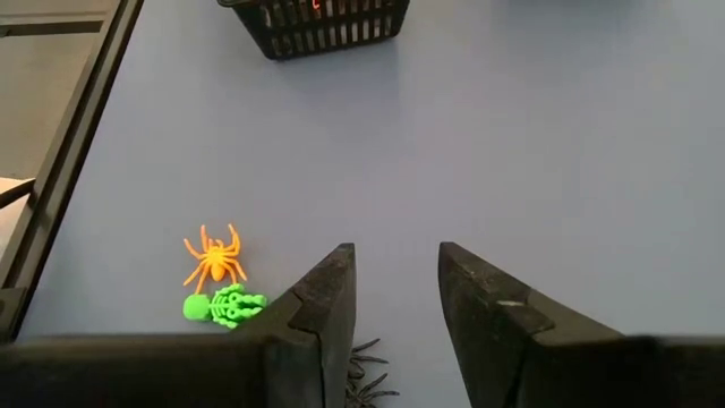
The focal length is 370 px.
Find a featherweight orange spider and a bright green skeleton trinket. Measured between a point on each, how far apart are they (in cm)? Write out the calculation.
Featherweight orange spider: pixel (218, 260), depth ~ 17.2 cm
Bright green skeleton trinket: pixel (232, 306), depth ~ 15.9 cm
Gap in the image plane ~ 2.1 cm
Depth gap = 17.2 - 15.9 = 1.3 cm
Total distance = sqrt(gap in the image plane**2 + depth gap**2) = sqrt(2.1**2 + 1.3**2) = 2.5 cm
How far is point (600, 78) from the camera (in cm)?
22.0
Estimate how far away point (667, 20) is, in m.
0.238
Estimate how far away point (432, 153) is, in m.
0.202
